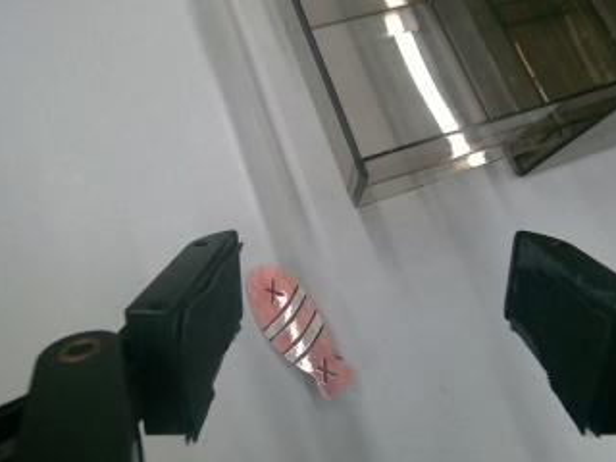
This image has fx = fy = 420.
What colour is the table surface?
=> The surface is white or pale grey.
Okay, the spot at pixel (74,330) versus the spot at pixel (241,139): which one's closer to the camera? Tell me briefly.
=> The spot at pixel (74,330), by the look of it.
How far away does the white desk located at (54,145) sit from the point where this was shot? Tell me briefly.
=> Roughly 17.9 cm.
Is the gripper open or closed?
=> The gripper is open.
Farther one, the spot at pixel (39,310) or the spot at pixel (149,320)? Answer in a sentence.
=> The spot at pixel (39,310) is further away.
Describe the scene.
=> A small pink, fish-shaped object with white stripes and dark markings lies on a pale surface between two black gripper fingers. At the top right is a smoky, see-through container with divided sections and a bright reflection in it.
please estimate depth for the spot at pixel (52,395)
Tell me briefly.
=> Roughly 5.8 cm.
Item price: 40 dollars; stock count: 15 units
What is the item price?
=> 40 dollars
